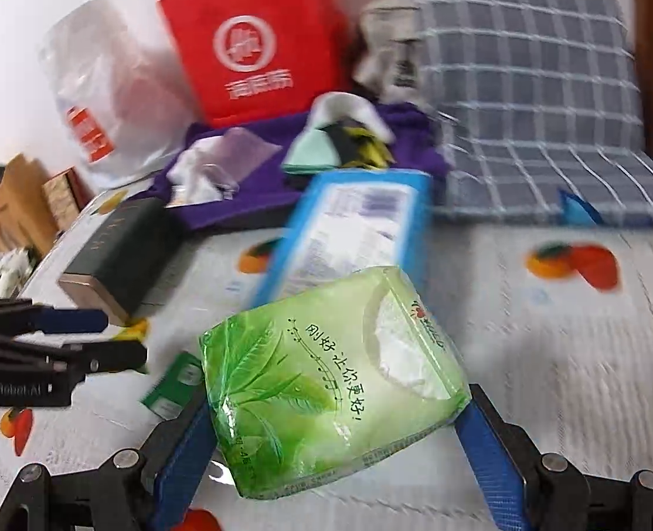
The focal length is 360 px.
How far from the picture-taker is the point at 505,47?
0.304m

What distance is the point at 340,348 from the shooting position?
0.335ft

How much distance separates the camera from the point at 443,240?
11.20 inches

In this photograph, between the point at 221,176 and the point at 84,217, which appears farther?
the point at 84,217

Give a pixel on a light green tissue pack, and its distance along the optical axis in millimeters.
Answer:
(333, 381), 97 millimeters

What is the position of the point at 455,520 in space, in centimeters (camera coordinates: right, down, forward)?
(6.5, 12.9, 14.2)

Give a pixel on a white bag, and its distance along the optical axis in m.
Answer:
[99, 92], 0.412 m

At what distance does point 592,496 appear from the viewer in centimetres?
5.1

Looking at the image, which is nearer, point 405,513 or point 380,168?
point 405,513

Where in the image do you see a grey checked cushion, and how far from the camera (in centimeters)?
[526, 87], 31.7 centimeters

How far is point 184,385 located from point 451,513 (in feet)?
0.641

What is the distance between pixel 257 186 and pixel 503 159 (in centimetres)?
27.3

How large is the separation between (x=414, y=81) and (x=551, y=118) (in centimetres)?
17.3

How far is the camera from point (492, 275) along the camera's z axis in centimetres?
24.8

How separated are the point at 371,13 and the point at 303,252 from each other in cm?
36.1

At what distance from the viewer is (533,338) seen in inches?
8.03

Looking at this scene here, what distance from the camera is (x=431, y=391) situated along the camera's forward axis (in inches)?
3.69

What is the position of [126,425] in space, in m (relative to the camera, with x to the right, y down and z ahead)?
(-0.155, 0.119, 0.227)

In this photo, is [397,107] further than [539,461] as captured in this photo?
Yes

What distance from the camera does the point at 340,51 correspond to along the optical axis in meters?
0.435
